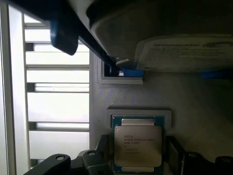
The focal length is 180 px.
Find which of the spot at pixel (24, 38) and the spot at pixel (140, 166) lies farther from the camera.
spot at pixel (24, 38)

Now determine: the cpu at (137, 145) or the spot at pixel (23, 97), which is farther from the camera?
spot at pixel (23, 97)

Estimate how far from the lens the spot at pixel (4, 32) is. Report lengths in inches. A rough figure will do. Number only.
7

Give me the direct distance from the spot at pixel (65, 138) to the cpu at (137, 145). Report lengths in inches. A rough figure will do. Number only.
3

